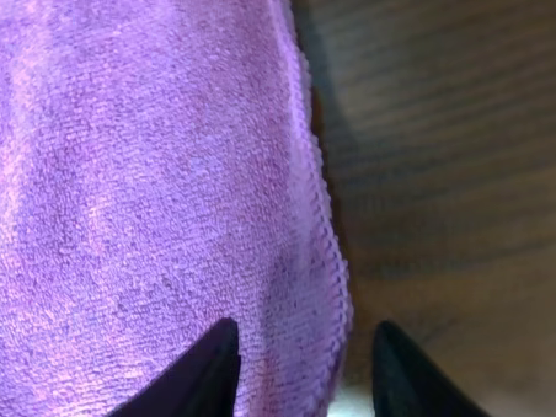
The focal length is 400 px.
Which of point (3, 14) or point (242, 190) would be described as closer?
point (242, 190)

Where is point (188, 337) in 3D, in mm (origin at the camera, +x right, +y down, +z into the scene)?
(-26, 38, 119)

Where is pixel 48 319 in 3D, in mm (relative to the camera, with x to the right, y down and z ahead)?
(-74, 36, 133)

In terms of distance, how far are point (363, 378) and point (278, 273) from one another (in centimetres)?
3.8

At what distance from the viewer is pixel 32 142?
13.8 centimetres

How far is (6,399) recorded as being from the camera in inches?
5.33

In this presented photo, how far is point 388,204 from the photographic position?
0.361ft

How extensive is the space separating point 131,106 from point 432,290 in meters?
0.107

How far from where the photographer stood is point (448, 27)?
0.108m

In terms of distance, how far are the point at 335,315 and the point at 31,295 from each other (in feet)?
0.336

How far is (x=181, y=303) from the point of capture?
4.73 inches

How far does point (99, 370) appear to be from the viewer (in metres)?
0.128

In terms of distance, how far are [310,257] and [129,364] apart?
6.8 centimetres

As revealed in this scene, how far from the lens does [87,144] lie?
0.435 ft

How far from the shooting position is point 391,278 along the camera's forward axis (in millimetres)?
109

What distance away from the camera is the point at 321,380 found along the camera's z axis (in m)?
0.091

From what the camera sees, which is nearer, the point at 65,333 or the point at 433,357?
the point at 433,357

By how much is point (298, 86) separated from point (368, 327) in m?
0.070

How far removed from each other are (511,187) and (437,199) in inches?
0.76

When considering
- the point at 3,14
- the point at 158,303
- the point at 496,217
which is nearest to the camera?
the point at 496,217

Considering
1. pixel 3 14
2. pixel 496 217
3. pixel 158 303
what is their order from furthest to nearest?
1. pixel 3 14
2. pixel 158 303
3. pixel 496 217

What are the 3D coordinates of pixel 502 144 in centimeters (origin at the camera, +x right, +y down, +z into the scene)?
(6.0, -1.7, 10.3)

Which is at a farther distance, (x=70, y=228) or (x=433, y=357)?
(x=70, y=228)
